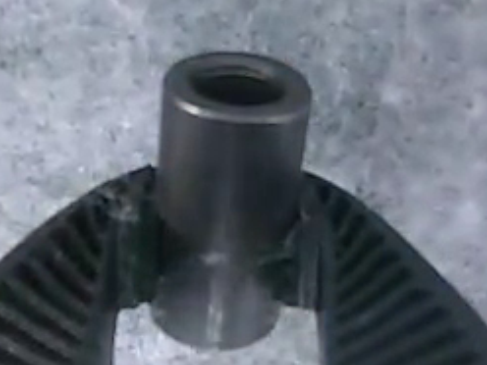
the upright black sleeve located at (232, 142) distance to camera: 10.5 cm
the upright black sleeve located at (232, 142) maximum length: 3.9 cm
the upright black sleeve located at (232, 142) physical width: 1.9 cm
